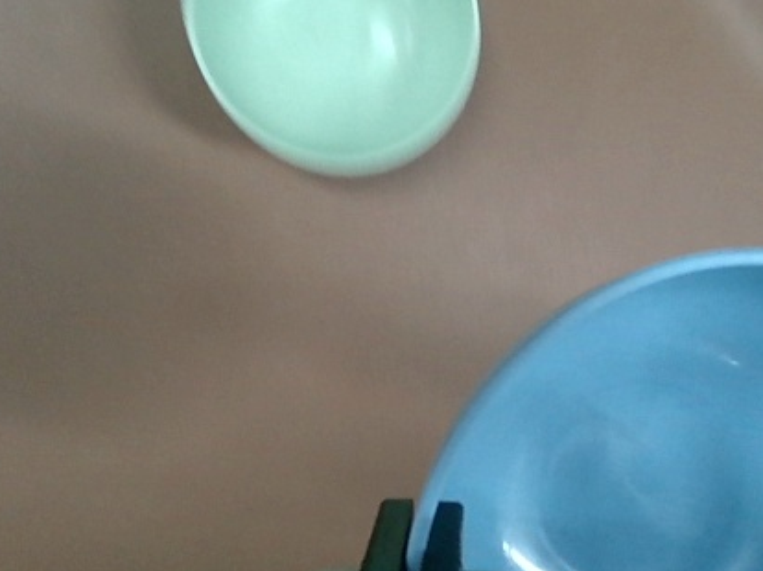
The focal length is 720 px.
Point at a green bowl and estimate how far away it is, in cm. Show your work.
Location: (330, 4)
Edges: (183, 11), (478, 11)
Size in pixels = 478 - 183 = 295 px
Real size ≈ 13.6 cm
Depth = focal length × real size / size in pixels = 720 × 13.6 / 295 = 33.2 cm
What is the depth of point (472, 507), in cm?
17.5
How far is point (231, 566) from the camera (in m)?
0.402
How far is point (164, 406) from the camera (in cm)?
37.4
